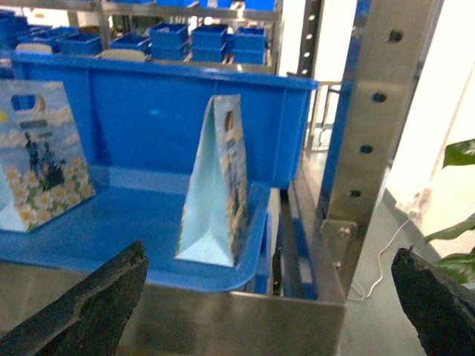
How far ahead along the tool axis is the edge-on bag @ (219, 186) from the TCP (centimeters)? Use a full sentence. The approach depth from the fingertips to the edge-on bag @ (219, 186) is about 15.7 centimeters.
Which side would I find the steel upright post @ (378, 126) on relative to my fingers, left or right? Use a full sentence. Horizontally, the steel upright post @ (378, 126) is offset from the gripper to the right.
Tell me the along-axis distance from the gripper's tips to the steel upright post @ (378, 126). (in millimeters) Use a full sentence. Ignoring sideways offset, the steel upright post @ (378, 126) is ahead of the fingertips along the gripper's axis by 195 millimeters.
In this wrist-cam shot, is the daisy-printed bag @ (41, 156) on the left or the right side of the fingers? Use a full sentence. With respect to the fingers, the daisy-printed bag @ (41, 156) is located on the left.
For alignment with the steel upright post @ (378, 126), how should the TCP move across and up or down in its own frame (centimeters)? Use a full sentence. The alignment correction needed for the steel upright post @ (378, 126) in the gripper frame is 11.4 centimeters right and 2.3 centimeters down.
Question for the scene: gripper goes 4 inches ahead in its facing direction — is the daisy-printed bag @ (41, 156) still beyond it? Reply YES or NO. YES.
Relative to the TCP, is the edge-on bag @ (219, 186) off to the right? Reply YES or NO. NO.
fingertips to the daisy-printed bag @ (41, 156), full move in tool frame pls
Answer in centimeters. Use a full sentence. Measured from the fingertips in the tool frame, the daisy-printed bag @ (41, 156) lies 24.4 centimeters left, 7.0 centimeters down and 22.5 centimeters forward.
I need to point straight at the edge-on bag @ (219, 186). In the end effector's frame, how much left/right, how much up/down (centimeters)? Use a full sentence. Aligning the claw with the edge-on bag @ (219, 186) in the gripper frame takes 3.5 centimeters left and 6.8 centimeters down.
